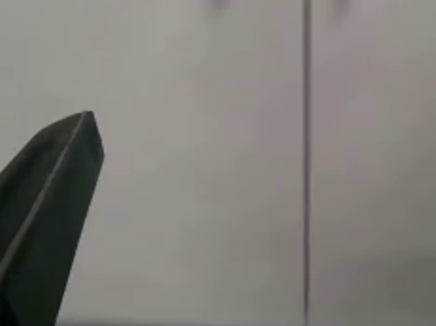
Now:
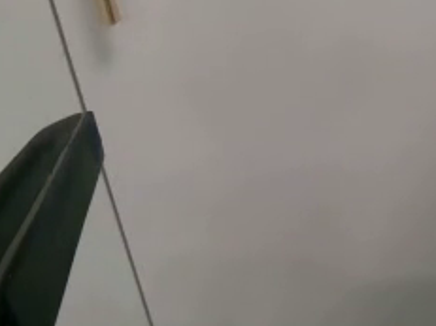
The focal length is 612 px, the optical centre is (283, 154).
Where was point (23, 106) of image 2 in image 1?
[253, 59]
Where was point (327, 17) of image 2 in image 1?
out of view
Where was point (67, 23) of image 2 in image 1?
out of view
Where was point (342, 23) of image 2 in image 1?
out of view
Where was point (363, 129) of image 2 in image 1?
out of view
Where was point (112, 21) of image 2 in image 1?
out of view
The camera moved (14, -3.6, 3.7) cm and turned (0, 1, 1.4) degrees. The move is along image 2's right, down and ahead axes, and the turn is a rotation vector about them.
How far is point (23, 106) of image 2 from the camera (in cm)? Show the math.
In image 1: (253, 59)
Lens distortion: small
With the camera's turn undone = (253, 59) rotated by (0, -1, -1.4) degrees = (240, 60)
Shift in x = 240 - 23 = 217 px
Pixels from centre = 240 - 283 = -43 px
Depth = (focal length × move right - pixels from centre × move ahead) / shift = (612 × 14 - (-43) × 3.7) / 217 = (8568 - (-159.1)) / 217 = 8727.1 / 217 = 40.2 cm
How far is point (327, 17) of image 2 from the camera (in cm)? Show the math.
In image 1: out of view, so can't triangulate
Depth ≈ 34.7 cm
